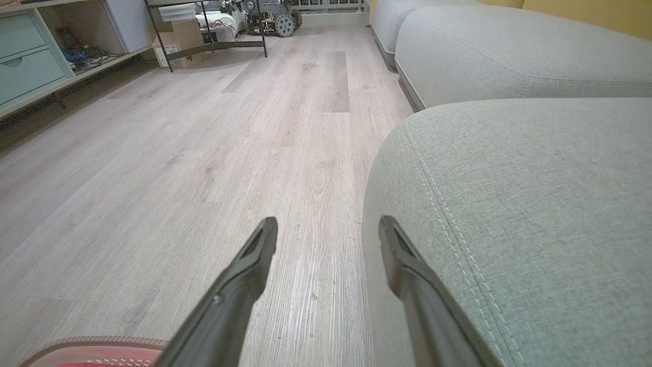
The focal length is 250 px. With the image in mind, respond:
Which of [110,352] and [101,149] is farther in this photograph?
[101,149]

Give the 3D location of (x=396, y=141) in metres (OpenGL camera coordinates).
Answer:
(0.096, 0.058, -0.350)

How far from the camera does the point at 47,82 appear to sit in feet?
3.98

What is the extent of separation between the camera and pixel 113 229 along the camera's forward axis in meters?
0.69

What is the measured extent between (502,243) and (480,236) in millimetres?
14

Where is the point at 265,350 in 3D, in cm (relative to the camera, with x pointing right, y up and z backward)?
(-10.6, -29.3, -44.9)

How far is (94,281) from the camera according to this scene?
571 mm

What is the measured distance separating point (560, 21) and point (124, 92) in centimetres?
221.8

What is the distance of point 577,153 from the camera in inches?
9.07

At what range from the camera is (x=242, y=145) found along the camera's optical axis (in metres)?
1.00

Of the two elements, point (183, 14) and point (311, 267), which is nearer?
point (311, 267)

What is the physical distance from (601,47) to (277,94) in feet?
4.18

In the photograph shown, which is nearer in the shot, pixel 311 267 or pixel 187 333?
pixel 187 333

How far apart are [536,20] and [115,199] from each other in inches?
57.50

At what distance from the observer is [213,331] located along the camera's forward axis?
0.223 feet

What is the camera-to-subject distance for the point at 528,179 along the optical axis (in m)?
0.21

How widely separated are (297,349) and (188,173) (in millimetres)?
682

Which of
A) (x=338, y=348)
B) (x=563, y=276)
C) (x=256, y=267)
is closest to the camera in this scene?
(x=256, y=267)

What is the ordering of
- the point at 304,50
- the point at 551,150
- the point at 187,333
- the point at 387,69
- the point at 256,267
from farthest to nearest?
the point at 304,50, the point at 387,69, the point at 551,150, the point at 256,267, the point at 187,333

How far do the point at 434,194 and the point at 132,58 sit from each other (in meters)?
2.85

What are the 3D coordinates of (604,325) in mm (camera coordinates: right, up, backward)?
(151, -76, -131)

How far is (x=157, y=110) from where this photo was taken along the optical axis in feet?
4.38

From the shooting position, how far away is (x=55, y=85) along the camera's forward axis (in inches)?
49.32
